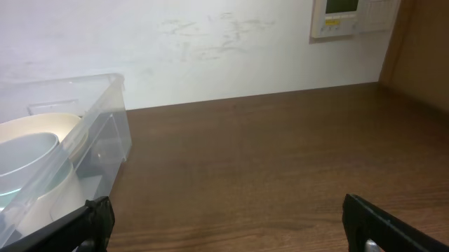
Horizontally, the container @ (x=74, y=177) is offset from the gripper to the left.
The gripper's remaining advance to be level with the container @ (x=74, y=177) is 11.0 cm.
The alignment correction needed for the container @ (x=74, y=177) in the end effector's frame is 14.8 cm to the left and 7.0 cm down.
